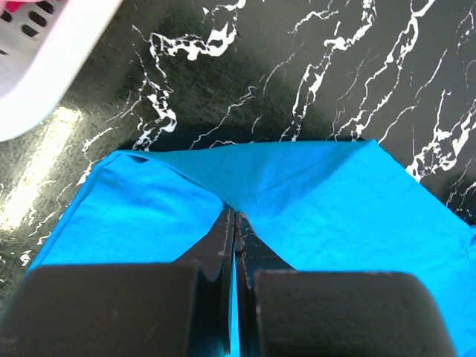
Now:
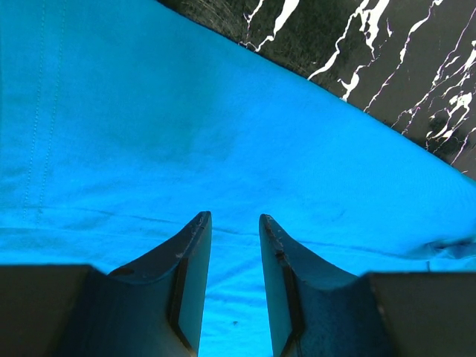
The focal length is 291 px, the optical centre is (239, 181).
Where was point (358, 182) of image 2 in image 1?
hidden
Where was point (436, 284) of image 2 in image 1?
on the gripper
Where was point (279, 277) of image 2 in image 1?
on the gripper
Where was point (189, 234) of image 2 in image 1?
on the gripper
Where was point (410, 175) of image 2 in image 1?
hidden
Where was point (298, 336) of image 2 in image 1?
on the gripper
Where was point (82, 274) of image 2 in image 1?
on the gripper
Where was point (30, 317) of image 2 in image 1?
on the gripper
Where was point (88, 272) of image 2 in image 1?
on the gripper
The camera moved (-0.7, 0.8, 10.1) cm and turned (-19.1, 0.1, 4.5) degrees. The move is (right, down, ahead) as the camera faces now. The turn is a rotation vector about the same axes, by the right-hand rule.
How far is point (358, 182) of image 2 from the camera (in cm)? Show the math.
Match in image 1: hidden, so can't triangulate
Depth: about 24.4 cm
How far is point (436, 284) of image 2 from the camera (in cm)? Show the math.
Match in image 1: it moves with the camera, so can't triangulate
Depth: about 3.2 cm
